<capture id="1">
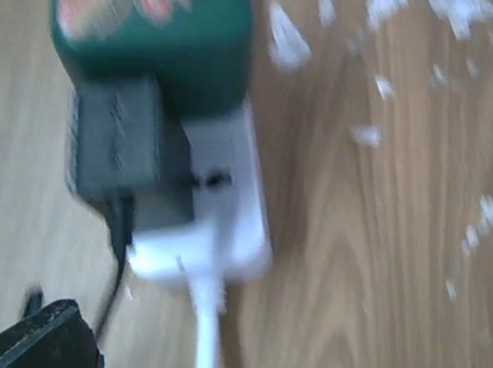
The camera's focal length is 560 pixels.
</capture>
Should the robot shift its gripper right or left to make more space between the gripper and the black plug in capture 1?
right

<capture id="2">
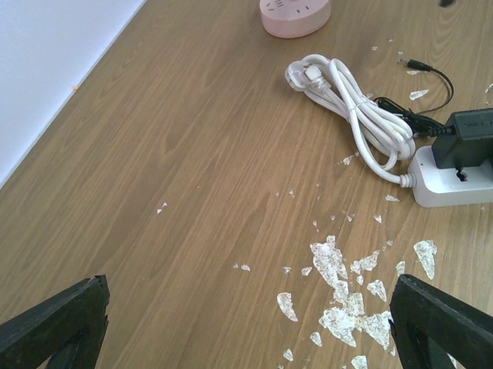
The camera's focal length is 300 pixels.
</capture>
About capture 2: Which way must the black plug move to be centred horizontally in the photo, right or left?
left

